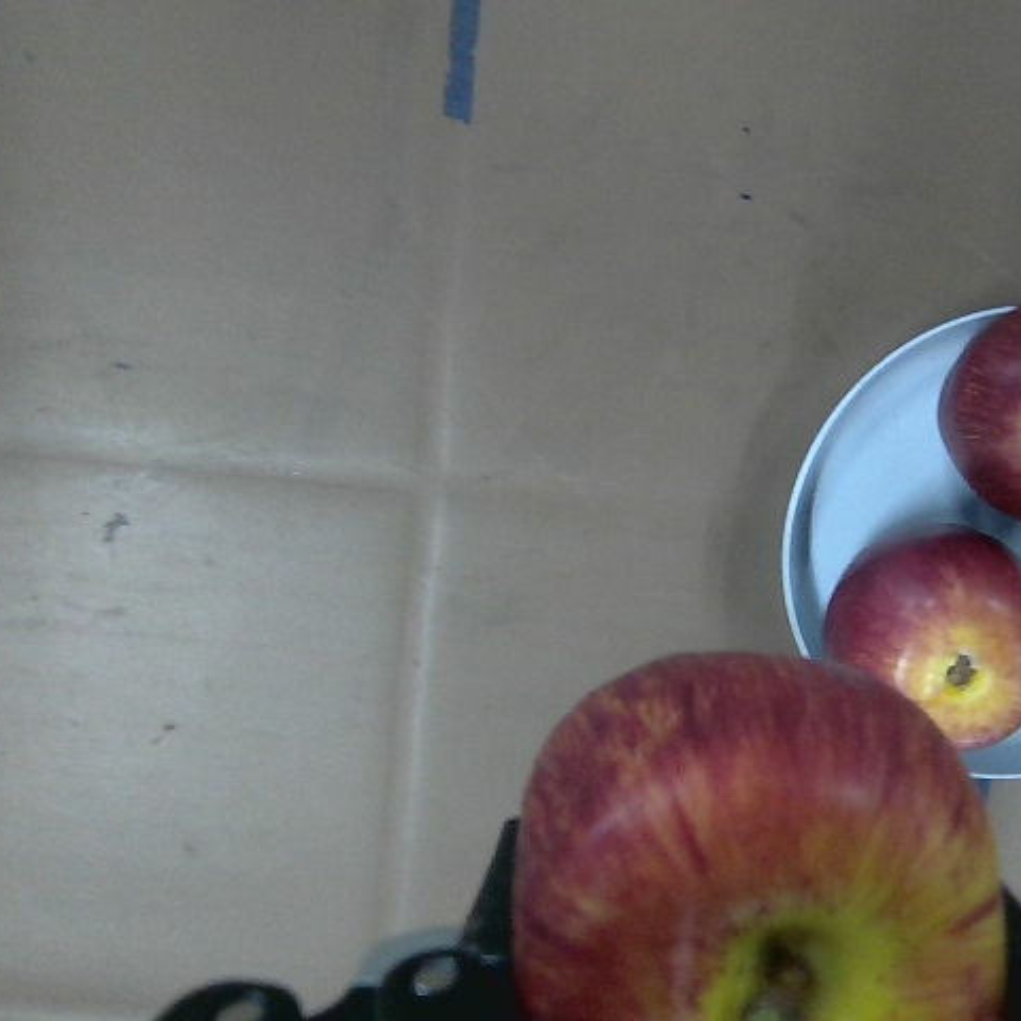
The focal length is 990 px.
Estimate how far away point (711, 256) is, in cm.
36.9
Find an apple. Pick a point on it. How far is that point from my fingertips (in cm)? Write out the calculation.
Where the fingertips would meet: pixel (728, 869), depth: about 16.0 cm
Apple: pixel (758, 834), depth: about 11.2 cm
Forward = object depth - fingertip depth = 11.2 - 16.0 = -4.8 cm
Right of the fingertips: about 0.0 cm
Down from the fingertips: about -2.2 cm
Straight-line distance = sqrt(forward^2 + right^2 + down^2) = sqrt((-4.8)^2 + 0.0^2 + (-2.2)^2) = 5.3 cm
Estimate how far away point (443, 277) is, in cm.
36.5
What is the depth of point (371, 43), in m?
0.350
